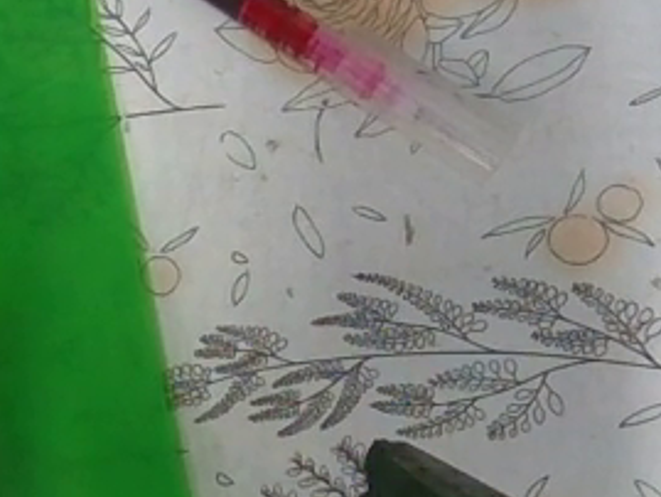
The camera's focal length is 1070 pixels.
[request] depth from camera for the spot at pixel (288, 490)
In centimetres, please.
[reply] 23.8 cm
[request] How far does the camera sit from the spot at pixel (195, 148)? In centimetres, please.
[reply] 25.0 cm
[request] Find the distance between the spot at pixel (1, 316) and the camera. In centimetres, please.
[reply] 24.5 cm
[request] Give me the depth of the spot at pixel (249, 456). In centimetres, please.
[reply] 23.9 cm
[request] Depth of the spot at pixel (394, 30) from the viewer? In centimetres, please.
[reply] 25.1 cm
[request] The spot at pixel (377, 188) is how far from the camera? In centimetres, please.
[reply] 24.6 cm
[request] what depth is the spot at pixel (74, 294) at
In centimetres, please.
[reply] 24.5 cm
